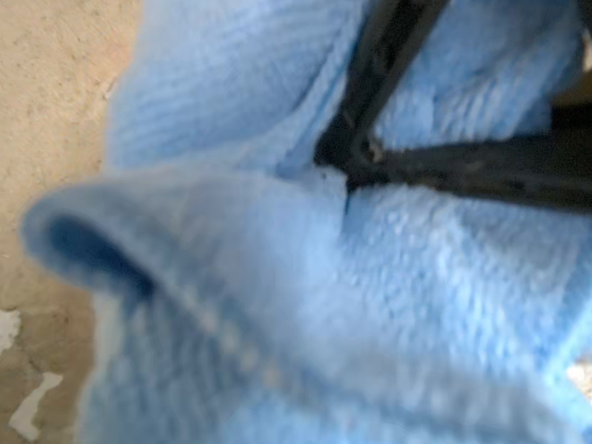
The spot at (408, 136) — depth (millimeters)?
I'd say 72 millimeters.
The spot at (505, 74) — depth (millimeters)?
I'd say 59 millimeters.
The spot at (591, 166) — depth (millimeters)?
I'd say 50 millimeters.
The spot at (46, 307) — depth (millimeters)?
I'd say 124 millimeters.
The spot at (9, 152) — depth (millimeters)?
I'd say 141 millimeters.
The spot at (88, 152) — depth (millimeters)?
I'd say 138 millimeters.
